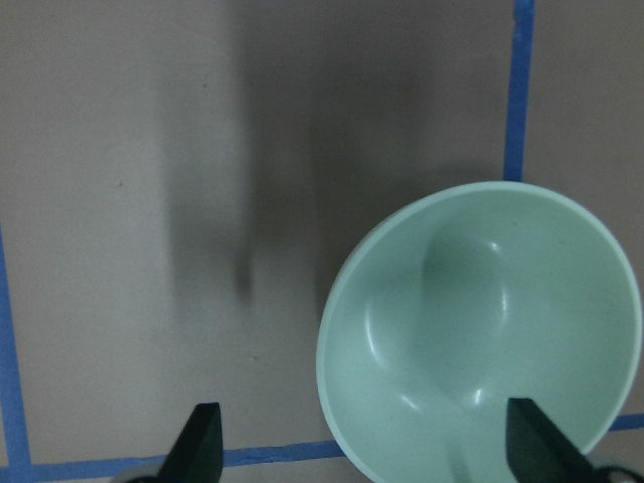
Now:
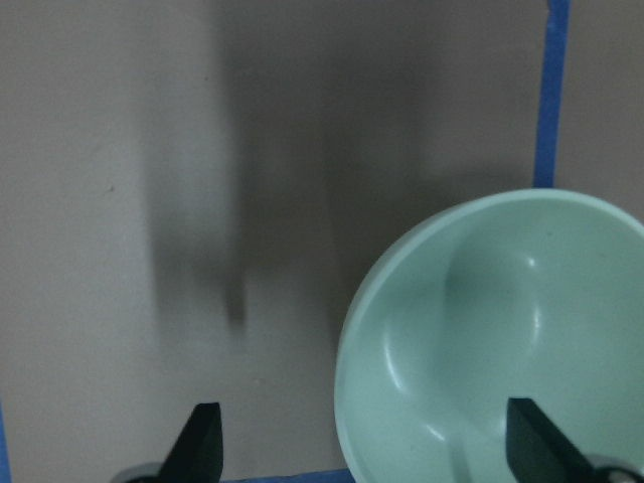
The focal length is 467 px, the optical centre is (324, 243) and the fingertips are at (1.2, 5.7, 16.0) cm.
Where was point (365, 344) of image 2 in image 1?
[348, 323]
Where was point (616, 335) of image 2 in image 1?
[576, 316]
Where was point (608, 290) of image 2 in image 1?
[568, 274]
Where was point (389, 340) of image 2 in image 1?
[371, 320]
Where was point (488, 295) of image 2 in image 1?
[461, 278]
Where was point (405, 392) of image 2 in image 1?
[385, 368]
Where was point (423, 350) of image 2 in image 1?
[402, 329]
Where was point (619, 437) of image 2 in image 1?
[582, 409]
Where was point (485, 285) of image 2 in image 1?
[458, 268]
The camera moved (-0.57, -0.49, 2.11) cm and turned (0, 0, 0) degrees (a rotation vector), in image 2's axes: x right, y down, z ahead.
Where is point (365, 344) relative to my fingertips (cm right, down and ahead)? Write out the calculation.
In image 1: (348, 323)
Lens distortion: small
Without the rotation = (348, 323) rotated by (0, 0, 0) degrees = (348, 323)
Shift in y = 323 - 344 = -21 px
Pixels from centre = 323 - 243 = 80 px
Depth = (focal length · move down - pixels from centre · move ahead) / shift = (467 · (-0.49) - 80 · 2.11) / (-21) = (-228.83 - 168.8) / (-21) = -397.63 / (-21) = 18.9 cm
Right of the camera = (x - centre x) · depth / focal length = (365 - 324) · 18.9 / 467 = 1.7 cm
Down from the camera = (y - centre y) · depth / focal length = (344 - 243) · 18.9 / 467 = 4.1 cm
From the fingertips = (right, down, depth) - fingertips = (1.7, 4.1, 18.9) - (1.2, 5.7, 16.0) = (0.5, -1.6, 2.9) cm
Between the fingers? no
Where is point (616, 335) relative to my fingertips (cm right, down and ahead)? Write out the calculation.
In image 1: (576, 316)
Lens distortion: small
Without the rotation = (576, 316) rotated by (0, 0, 0) degrees = (576, 316)
Shift in x = 576 - 616 = -40 px
Pixels from centre = 576 - 324 = 252 px
Depth = (focal length · move right - pixels from centre · move ahead) / shift = (467 · (-0.57) - 252 · 2.11) / (-40) = (-266.19 - 531.72) / (-40) = -797.91 / (-40) = 19.9 cm
Right of the camera = (x - centre x) · depth / focal length = (616 - 324) · 19.9 / 467 = 12.4 cm
Down from the camera = (y - centre y) · depth / focal length = (335 - 243) · 19.9 / 467 = 3.9 cm
From the fingertips = (right, down, depth) - fingertips = (12.4, 3.9, 19.9) - (1.2, 5.7, 16.0) = (11.2, -1.8, 3.9) cm
Between the fingers? no
